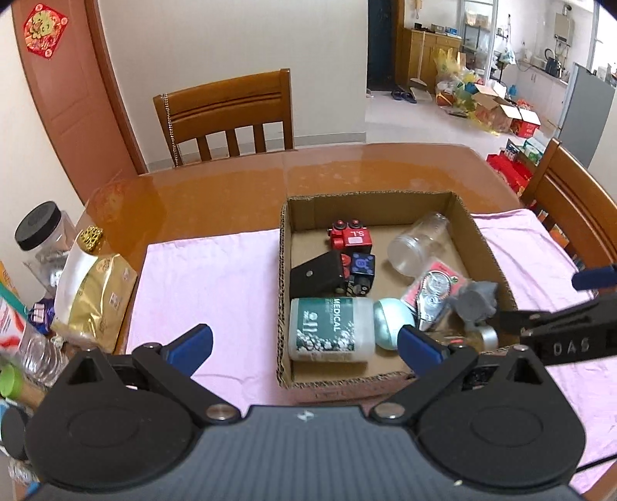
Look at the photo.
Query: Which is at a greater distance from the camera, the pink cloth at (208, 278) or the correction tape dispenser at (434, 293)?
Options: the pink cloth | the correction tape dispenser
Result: the pink cloth
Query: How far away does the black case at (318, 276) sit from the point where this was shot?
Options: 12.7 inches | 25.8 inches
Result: 12.7 inches
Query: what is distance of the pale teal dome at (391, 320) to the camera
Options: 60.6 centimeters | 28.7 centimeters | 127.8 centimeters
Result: 28.7 centimeters
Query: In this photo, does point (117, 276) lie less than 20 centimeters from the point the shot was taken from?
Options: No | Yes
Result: No
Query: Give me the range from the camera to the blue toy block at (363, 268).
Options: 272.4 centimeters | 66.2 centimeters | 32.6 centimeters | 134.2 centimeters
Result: 32.6 centimeters
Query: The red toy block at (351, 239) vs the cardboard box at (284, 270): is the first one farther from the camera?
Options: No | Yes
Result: Yes
